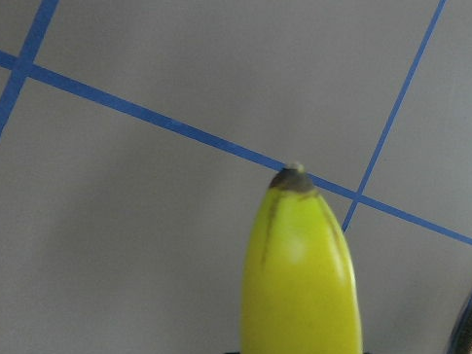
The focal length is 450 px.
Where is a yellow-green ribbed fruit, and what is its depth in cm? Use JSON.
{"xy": [301, 321], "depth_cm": 12.8}
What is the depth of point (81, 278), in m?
0.38
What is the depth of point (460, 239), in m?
0.73
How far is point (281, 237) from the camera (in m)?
0.13
